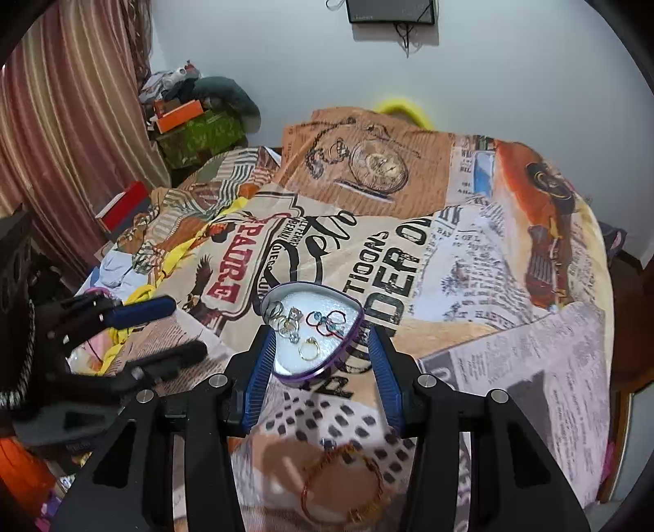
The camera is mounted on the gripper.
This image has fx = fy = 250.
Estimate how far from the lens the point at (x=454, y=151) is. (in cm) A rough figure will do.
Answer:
54 centimeters
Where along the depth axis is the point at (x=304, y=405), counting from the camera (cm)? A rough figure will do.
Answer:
19 centimeters
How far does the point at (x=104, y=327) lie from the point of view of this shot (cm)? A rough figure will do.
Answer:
13 centimeters
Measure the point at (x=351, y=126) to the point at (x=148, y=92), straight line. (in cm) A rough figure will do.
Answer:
167 centimeters
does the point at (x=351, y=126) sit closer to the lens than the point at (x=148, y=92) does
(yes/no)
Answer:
yes
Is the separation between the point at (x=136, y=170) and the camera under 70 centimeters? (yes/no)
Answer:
no
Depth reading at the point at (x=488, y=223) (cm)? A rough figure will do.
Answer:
31 centimeters
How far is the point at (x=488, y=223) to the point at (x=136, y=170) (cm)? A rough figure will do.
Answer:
187 centimeters
